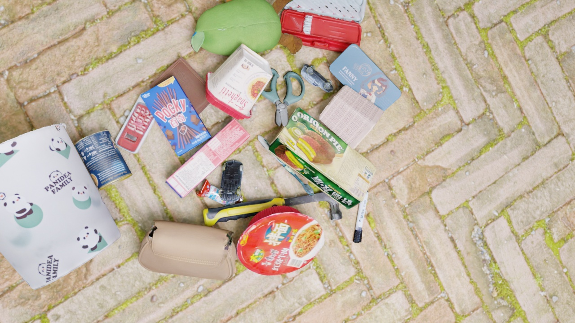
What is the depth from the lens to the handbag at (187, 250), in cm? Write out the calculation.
Edges: (141, 244), (236, 256)
Real size across the view ≈ 20.5 cm
Size in the image = sqrt((236 - 141)^2 + (256 - 244)^2) = 96 px
Focal length ≈ 410 px
Depth = focal length * real size / size in the image = 410 * 20.5 / 96 = 87.6 cm
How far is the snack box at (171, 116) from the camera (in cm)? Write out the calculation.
Edges: (157, 84), (196, 146)
Real size across the view ≈ 16.1 cm
Size in the image = sqrt((196 - 157)^2 + (146 - 84)^2) = 73 px
Depth = focal length * real size / size in the image = 410 * 16.1 / 73 = 90.4 cm
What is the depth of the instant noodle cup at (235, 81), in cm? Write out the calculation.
Edges: (255, 52), (220, 109)
Real size across the view ≈ 14.5 cm
Size in the image = sqrt((255 - 220)^2 + (109 - 52)^2) = 67 px
Depth = focal length * real size / size in the image = 410 * 14.5 / 67 = 88.7 cm
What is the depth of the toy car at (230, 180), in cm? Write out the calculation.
Edges: (232, 160), (229, 201)
Real size across the view ≈ 9.5 cm
Size in the image = sqrt((232 - 229)^2 + (201 - 160)^2) = 41 px
Depth = focal length * real size / size in the image = 410 * 9.5 / 41 = 95.0 cm
